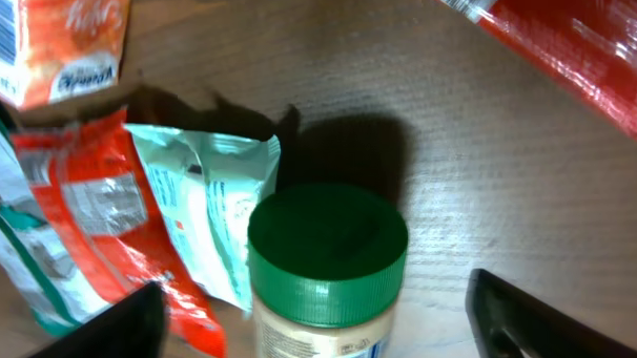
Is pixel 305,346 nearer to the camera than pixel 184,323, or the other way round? Pixel 305,346.
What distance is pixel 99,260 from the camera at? 19.9 cm.
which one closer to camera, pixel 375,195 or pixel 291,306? Pixel 291,306.
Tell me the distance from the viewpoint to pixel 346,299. 11.8 cm.
